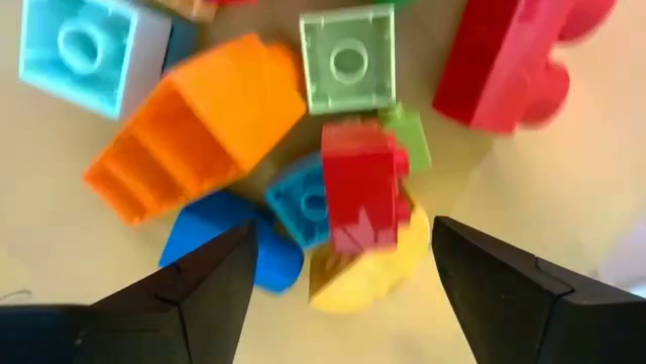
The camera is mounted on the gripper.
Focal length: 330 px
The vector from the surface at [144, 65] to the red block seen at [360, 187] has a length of 0.08 m.
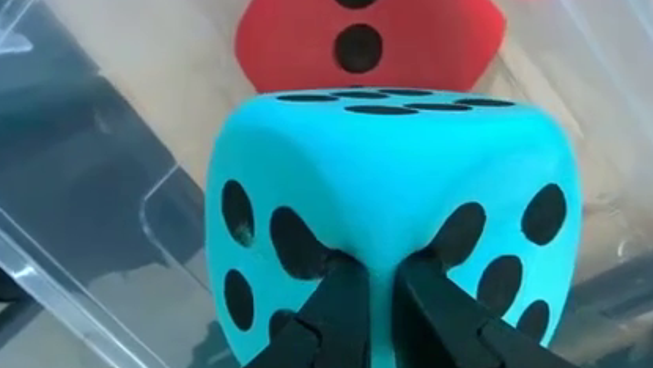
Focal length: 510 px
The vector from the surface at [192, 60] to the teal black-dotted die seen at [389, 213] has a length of 0.21 m.
